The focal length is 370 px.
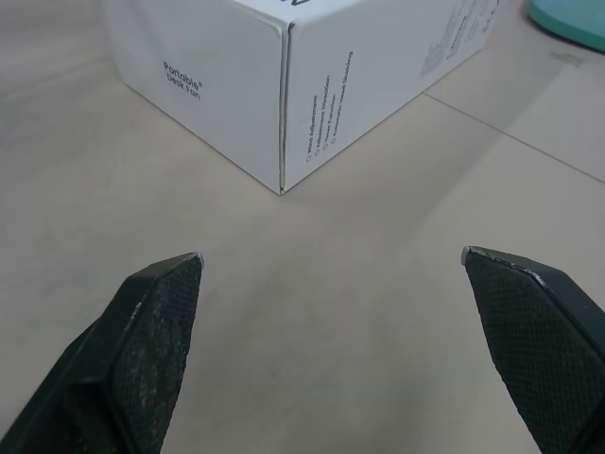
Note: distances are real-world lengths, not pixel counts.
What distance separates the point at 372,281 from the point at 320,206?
49 mm

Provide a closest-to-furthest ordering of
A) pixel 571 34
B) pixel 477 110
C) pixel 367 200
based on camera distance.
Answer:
1. pixel 367 200
2. pixel 477 110
3. pixel 571 34

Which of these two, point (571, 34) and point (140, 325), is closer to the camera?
point (140, 325)

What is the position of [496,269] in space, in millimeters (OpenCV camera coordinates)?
(45, 9, 84)

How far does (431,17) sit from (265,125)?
11.9 cm

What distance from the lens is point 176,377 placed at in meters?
0.078

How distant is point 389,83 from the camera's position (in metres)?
0.210

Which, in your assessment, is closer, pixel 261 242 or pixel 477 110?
pixel 261 242

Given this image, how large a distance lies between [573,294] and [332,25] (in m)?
0.122

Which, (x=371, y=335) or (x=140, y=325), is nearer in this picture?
(x=140, y=325)

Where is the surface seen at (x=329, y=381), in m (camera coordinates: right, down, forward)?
(0.010, 0.055, 0.133)

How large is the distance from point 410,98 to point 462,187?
0.082 meters

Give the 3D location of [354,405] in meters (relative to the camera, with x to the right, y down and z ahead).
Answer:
(0.018, 0.061, 0.126)

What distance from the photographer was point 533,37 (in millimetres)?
336

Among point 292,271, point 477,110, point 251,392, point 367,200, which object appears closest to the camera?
point 251,392

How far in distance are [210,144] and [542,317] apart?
186mm

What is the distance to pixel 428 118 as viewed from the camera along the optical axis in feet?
0.794

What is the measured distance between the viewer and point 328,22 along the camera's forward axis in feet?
0.449

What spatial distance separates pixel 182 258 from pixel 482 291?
0.075 metres

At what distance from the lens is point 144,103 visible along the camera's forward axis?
23.7 centimetres

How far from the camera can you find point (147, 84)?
22.3 cm

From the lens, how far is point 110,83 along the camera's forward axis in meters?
0.250

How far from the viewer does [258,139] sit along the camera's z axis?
175 mm
